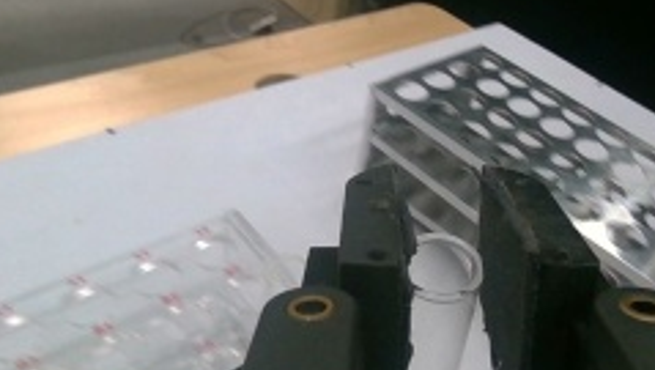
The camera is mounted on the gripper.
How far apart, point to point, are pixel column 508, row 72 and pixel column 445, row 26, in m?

0.28

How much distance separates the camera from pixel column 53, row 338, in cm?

20

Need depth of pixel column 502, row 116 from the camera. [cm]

33

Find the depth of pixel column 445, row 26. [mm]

627

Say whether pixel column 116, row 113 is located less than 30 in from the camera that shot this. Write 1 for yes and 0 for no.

1

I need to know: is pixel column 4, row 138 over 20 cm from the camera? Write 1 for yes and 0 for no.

1

